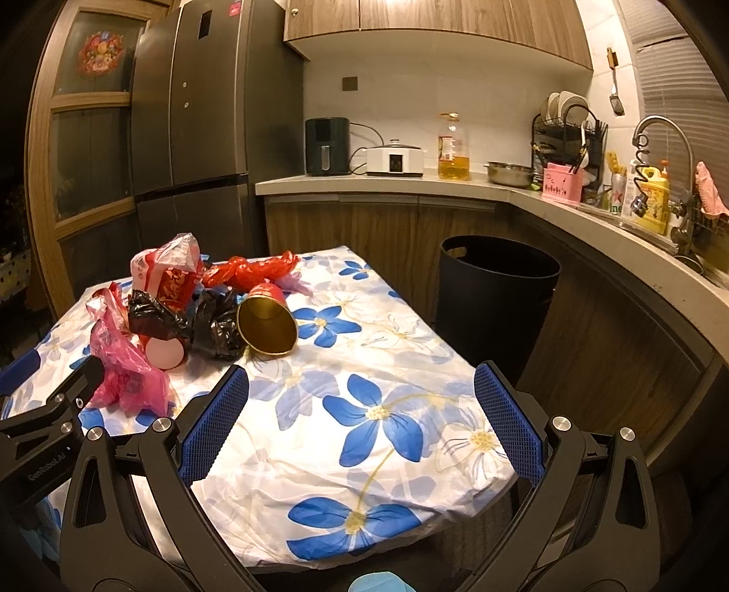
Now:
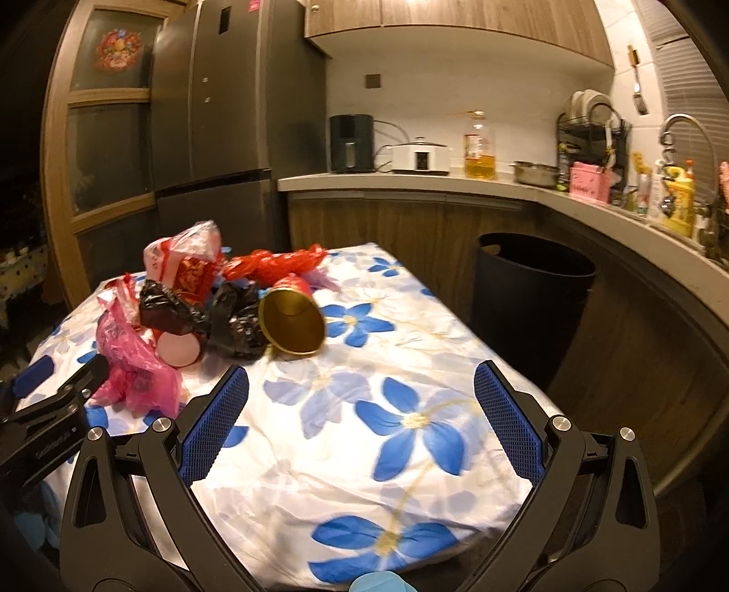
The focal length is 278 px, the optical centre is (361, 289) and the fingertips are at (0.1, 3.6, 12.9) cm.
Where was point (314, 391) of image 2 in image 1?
[286, 388]
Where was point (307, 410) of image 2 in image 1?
[281, 405]
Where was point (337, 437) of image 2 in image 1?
[308, 428]
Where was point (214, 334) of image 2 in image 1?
[197, 339]
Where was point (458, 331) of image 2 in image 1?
[422, 331]
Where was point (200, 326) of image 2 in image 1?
[184, 331]
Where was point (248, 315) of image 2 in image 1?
[226, 320]
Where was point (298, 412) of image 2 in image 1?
[273, 407]
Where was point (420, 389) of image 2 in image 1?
[382, 385]
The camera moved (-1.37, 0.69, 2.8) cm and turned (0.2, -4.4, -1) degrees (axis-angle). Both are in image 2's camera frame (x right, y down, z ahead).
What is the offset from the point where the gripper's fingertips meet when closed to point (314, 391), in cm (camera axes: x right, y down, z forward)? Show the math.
Match in image 1: (286, 388)
Lens distortion: small
Without the rotation = (286, 388) rotated by (-0.2, 4.4, 1) degrees = (307, 386)
Shift in x = 307 - 314 = -7 px, too small to triangulate
Depth by eye ≈ 24.4 cm
Right of the camera ≈ -4.4 cm
Down from the camera ≈ 9.5 cm
Offset = (right, down, depth) - fingertips = (-4.4, 9.5, 24.4) - (0.1, 3.6, 12.9) = (-4.5, 5.9, 11.5) cm
Between the fingers? no
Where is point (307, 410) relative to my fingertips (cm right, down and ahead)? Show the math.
Match in image 1: (281, 405)
Lens distortion: small
Without the rotation = (281, 405) rotated by (-0.2, 4.4, 1) degrees = (302, 403)
Shift in y = 403 - 410 = -7 px, too small to triangulate
Depth by eye ≈ 22.5 cm
Right of the camera ≈ -4.7 cm
Down from the camera ≈ 10.7 cm
Offset = (right, down, depth) - fingertips = (-4.7, 10.7, 22.5) - (0.1, 3.6, 12.9) = (-4.8, 7.1, 9.6) cm
Between the fingers? no
